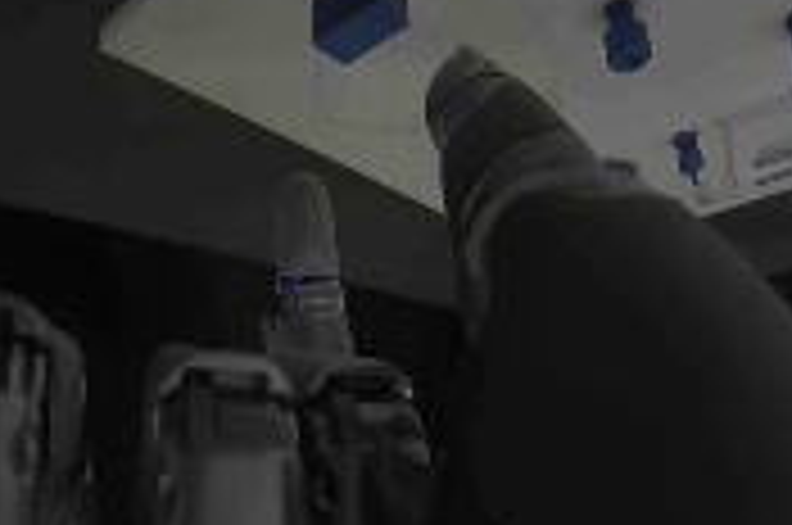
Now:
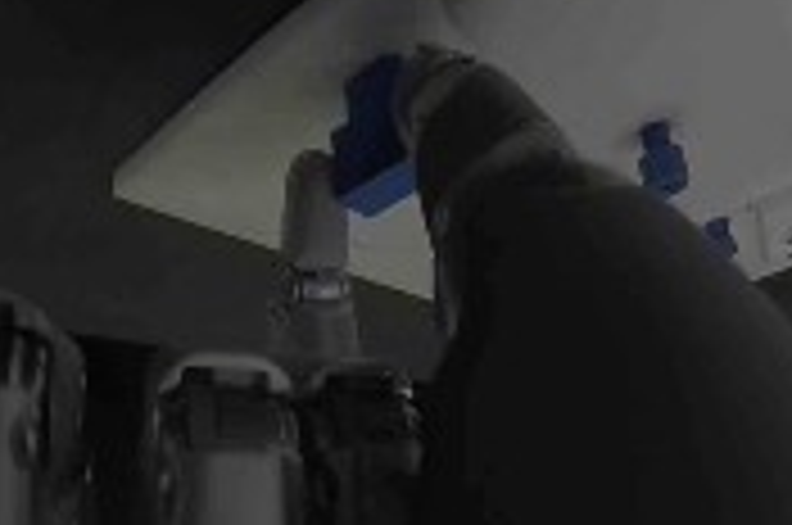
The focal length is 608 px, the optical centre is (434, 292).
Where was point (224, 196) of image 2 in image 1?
[208, 54]
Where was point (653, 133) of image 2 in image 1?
[618, 8]
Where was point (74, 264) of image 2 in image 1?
[55, 132]
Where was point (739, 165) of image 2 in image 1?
[705, 60]
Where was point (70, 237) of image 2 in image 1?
[53, 100]
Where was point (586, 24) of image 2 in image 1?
out of view
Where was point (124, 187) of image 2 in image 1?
[110, 42]
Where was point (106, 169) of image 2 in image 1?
[93, 20]
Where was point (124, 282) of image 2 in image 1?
[103, 154]
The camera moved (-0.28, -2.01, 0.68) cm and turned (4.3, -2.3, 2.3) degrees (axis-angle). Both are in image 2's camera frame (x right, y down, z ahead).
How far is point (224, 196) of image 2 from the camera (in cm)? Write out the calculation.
In image 1: (208, 54)
Lens distortion: too large to triangulate
Depth by eye ≈ 18.2 cm
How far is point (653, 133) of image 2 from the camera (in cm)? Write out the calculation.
In image 1: (618, 8)
Lens distortion: too large to triangulate
Depth by eye ≈ 15.6 cm
